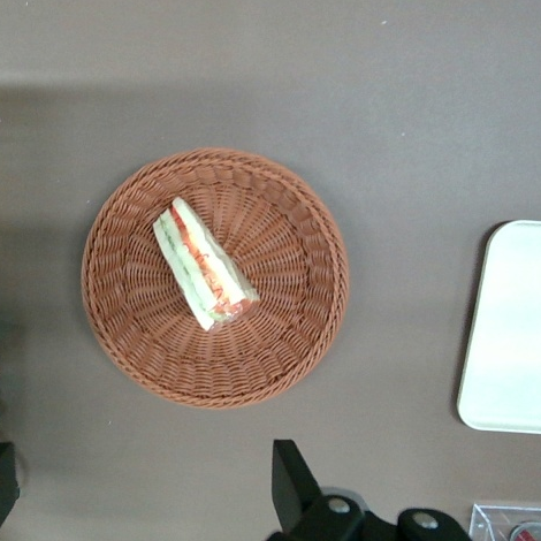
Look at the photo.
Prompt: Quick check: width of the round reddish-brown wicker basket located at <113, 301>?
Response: Roughly 11.5 inches

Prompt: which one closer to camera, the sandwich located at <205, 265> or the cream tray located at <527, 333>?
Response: The sandwich

